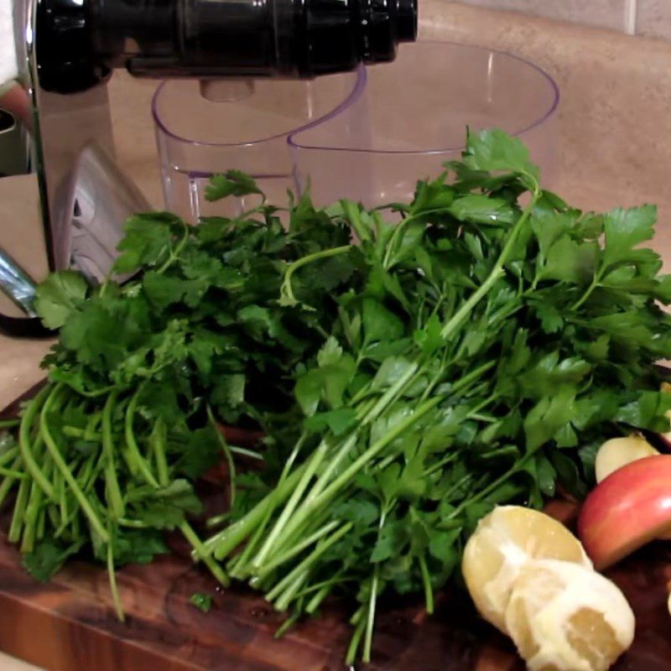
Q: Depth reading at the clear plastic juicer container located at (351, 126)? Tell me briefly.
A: 1200 mm or so.
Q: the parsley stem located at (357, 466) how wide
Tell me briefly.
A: Best guess: 5 mm.
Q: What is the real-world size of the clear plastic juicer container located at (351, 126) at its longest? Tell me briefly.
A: I'd say 280 mm.
